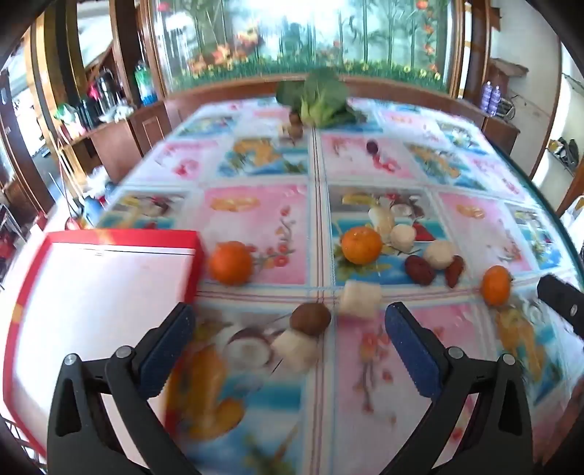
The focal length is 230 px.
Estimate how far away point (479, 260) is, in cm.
16.8
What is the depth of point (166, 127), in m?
1.11
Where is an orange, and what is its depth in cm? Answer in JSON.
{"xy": [361, 244], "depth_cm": 16.3}
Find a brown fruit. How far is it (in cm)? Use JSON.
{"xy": [418, 269], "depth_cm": 15.6}
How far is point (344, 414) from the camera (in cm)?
10.4
